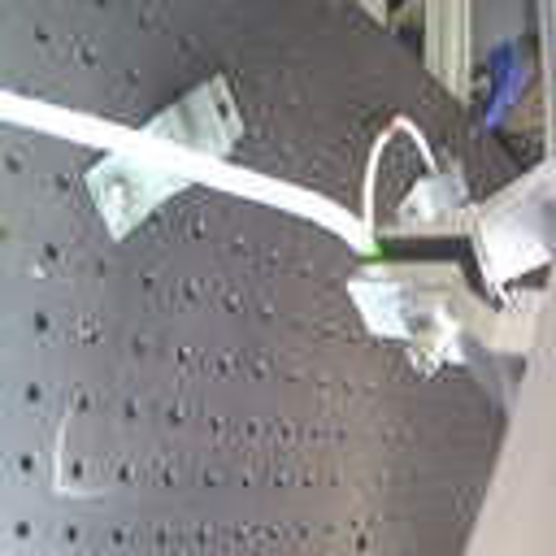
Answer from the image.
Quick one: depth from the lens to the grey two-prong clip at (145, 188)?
224 mm
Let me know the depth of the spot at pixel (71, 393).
203 mm
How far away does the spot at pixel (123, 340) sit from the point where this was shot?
220 mm
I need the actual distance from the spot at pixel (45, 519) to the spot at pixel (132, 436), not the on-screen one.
54 mm
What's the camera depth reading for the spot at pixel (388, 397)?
341 mm
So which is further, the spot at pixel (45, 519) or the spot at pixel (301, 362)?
the spot at pixel (301, 362)
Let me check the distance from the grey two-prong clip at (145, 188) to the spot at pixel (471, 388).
339 mm
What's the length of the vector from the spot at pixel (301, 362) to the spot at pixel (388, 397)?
92 mm
